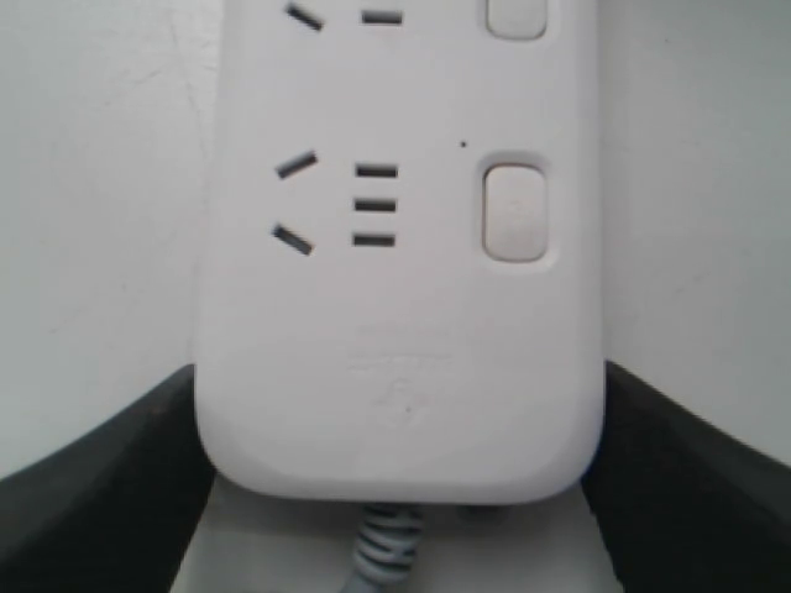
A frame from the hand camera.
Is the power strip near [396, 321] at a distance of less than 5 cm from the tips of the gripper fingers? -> Yes.
